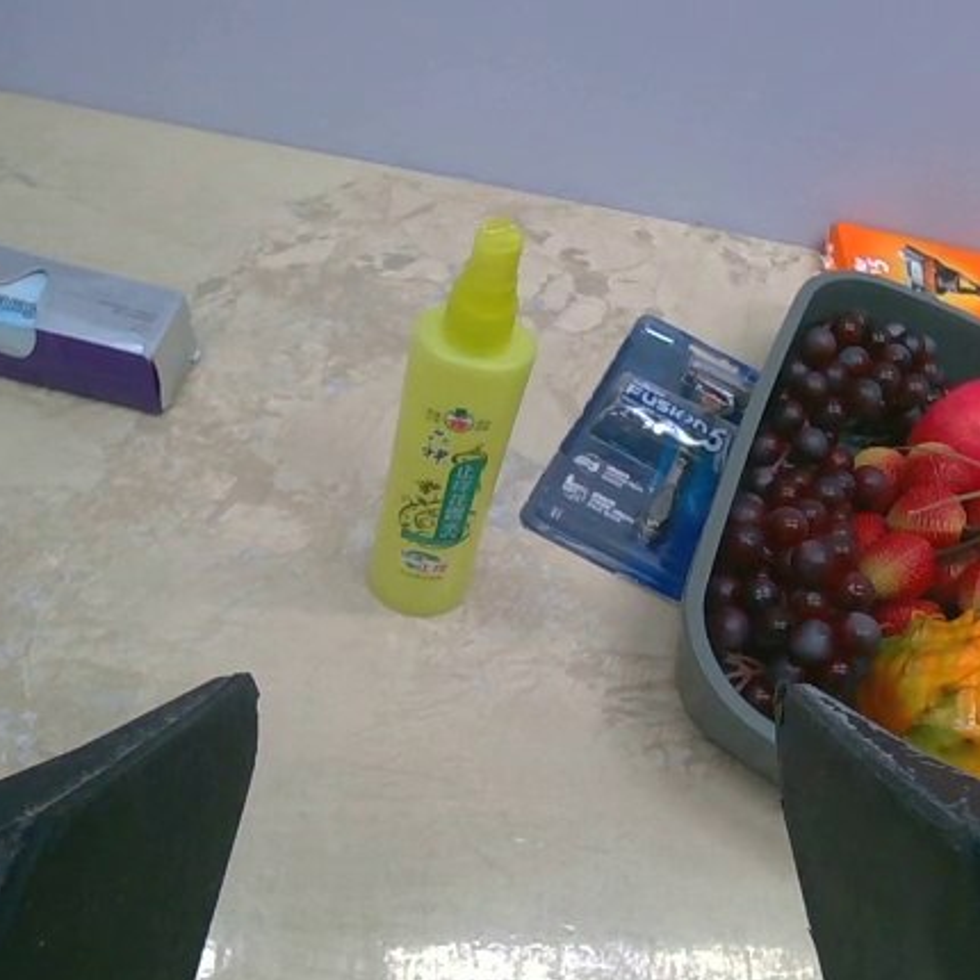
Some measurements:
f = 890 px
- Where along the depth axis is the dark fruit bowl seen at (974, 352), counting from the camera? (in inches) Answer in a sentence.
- Measured from the camera, the dark fruit bowl seen at (974, 352) is 22.6 in away.
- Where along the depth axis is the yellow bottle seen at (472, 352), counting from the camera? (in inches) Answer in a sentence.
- Measured from the camera, the yellow bottle seen at (472, 352) is 11.7 in away.
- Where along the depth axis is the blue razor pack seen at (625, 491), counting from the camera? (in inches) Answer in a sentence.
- Measured from the camera, the blue razor pack seen at (625, 491) is 19.7 in away.
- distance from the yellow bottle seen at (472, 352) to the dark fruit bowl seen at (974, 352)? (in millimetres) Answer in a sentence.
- Measured point to point, the yellow bottle seen at (472, 352) and the dark fruit bowl seen at (974, 352) are 412 mm apart.
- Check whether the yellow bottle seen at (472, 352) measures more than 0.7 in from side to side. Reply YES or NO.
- YES.
